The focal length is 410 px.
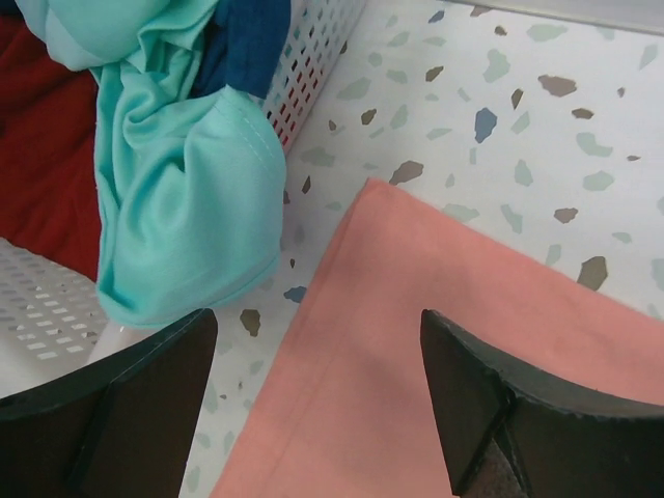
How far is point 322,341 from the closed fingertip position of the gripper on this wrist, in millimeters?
107

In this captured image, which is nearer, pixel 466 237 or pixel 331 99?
pixel 466 237

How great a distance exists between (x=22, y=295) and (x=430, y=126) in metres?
0.276

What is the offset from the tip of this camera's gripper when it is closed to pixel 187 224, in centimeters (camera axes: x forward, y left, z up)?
(0.3, 4.9, 3.5)

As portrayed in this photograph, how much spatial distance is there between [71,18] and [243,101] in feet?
0.343

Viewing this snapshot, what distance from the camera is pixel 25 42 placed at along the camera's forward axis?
270 millimetres

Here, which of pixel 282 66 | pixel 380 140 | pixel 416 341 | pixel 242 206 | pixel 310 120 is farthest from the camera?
pixel 310 120

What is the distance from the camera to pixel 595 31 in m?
0.227

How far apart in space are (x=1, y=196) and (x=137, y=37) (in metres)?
0.194

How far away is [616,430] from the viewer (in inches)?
1.81

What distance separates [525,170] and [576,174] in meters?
0.026

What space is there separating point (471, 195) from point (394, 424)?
0.453 ft

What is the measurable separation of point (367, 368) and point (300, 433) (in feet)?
0.192

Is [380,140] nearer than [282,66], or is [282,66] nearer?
[282,66]

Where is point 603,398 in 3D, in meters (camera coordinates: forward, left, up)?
(0.072, -0.048, -0.026)

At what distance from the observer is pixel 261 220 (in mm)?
166

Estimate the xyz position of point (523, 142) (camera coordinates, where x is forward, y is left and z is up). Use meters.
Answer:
(0.230, -0.106, 0.063)

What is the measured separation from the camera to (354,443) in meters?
0.233

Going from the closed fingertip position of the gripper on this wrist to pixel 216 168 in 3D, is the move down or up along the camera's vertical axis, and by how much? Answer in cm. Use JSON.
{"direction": "up", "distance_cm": 5.8}

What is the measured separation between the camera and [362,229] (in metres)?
0.255

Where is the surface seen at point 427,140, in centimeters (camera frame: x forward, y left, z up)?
(25.0, -5.5, 6.9)

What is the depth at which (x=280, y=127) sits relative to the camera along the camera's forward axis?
0.243m

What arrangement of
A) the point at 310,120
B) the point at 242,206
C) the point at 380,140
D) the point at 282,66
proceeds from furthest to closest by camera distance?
1. the point at 310,120
2. the point at 380,140
3. the point at 282,66
4. the point at 242,206

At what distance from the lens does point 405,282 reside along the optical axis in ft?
0.785

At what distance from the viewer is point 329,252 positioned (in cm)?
26.0

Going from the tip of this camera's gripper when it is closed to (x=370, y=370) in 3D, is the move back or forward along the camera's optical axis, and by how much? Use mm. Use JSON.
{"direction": "forward", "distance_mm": 89}

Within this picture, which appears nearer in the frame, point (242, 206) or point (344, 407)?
point (242, 206)
